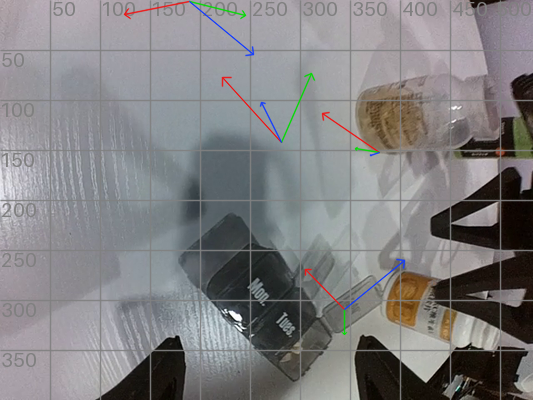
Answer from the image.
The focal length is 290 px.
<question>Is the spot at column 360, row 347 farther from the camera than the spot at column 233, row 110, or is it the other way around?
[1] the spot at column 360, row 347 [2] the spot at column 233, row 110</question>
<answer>[2] the spot at column 233, row 110</answer>
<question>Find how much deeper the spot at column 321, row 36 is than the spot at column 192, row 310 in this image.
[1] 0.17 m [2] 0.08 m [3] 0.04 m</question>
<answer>[3] 0.04 m</answer>
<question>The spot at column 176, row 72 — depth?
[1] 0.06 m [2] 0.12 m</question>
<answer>[2] 0.12 m</answer>
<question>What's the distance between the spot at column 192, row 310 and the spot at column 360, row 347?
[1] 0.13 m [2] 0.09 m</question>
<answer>[2] 0.09 m</answer>
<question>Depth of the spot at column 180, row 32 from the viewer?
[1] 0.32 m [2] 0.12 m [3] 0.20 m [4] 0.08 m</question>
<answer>[2] 0.12 m</answer>
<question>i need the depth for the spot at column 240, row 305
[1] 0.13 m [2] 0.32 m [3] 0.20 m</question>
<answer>[1] 0.13 m</answer>
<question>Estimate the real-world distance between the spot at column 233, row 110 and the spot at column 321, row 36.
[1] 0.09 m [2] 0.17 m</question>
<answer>[1] 0.09 m</answer>
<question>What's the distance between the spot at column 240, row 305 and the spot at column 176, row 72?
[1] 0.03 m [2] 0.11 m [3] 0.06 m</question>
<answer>[2] 0.11 m</answer>
